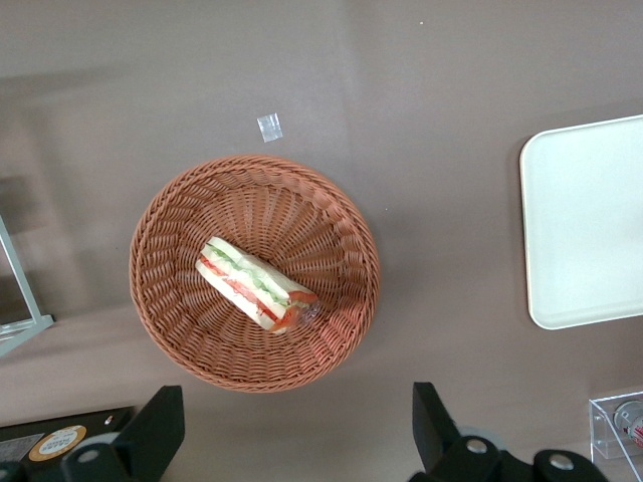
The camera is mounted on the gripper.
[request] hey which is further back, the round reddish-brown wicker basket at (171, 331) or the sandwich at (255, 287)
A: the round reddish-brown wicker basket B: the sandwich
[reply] A
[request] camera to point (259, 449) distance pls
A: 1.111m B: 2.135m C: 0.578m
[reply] C
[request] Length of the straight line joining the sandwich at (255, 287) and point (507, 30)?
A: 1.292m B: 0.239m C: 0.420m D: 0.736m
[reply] C
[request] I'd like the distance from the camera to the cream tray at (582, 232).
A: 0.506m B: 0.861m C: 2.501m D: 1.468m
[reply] A
